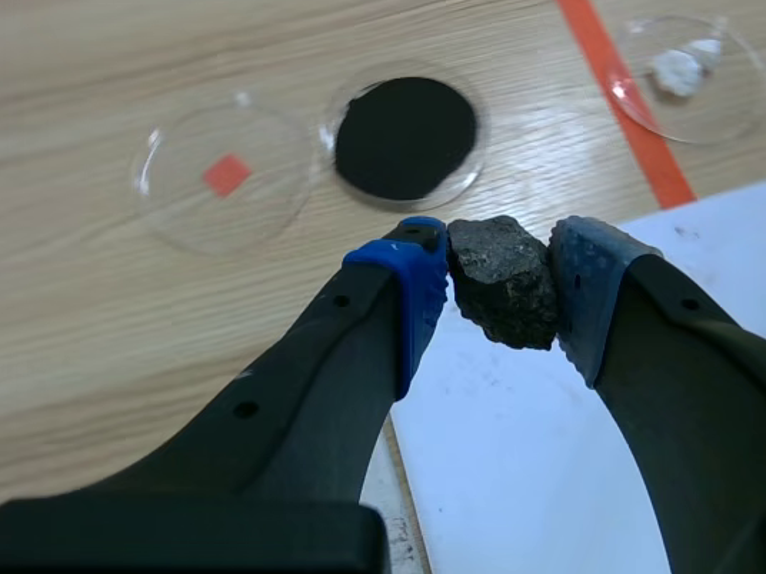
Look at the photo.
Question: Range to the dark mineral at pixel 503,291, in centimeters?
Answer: 13.6 centimeters

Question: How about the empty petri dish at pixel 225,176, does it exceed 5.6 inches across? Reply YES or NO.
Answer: NO

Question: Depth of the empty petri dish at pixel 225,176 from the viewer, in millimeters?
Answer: 300 millimeters

